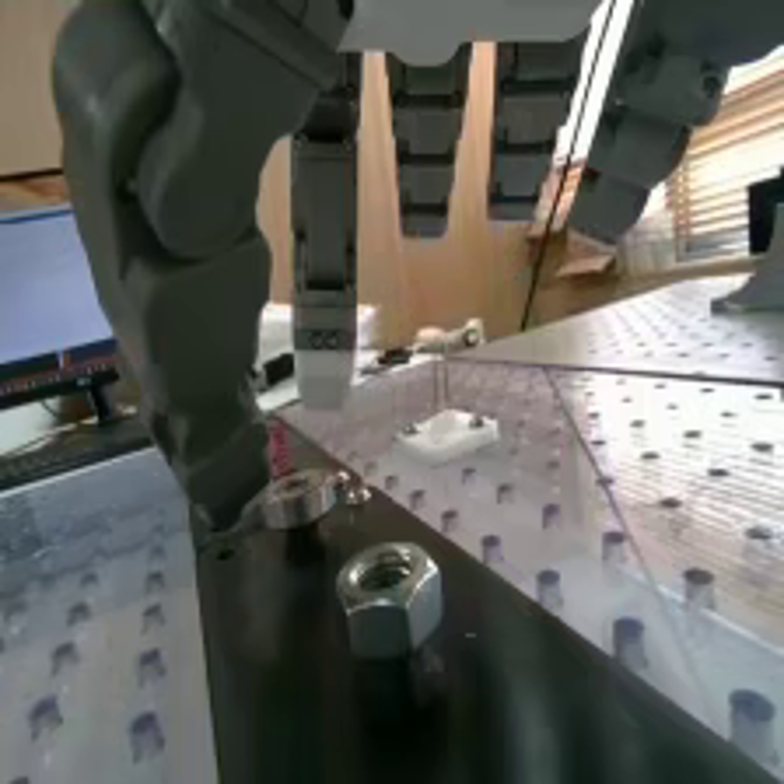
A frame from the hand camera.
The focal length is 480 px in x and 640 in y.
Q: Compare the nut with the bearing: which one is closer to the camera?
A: nut
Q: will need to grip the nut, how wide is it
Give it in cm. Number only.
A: 1.8
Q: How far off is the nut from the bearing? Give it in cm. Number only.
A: 6.7
